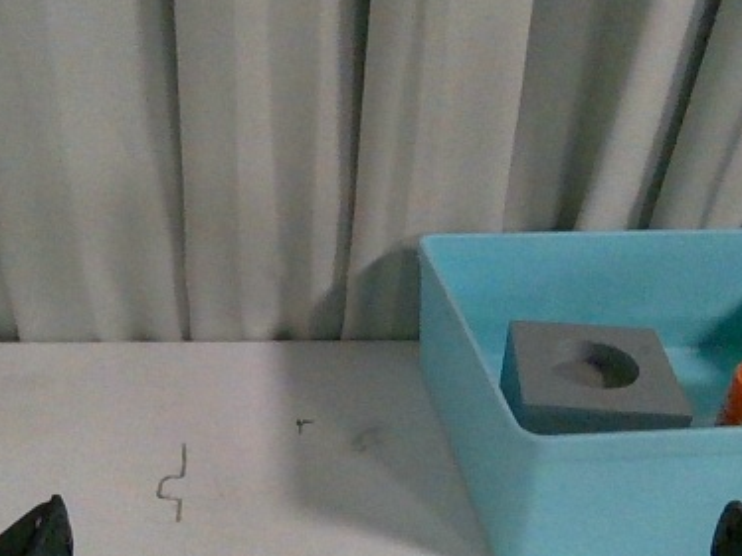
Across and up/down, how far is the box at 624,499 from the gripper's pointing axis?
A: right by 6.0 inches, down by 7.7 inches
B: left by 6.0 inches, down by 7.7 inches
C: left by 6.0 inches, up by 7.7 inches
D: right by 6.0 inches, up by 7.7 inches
A
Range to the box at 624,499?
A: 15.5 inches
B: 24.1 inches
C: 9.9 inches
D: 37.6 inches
A
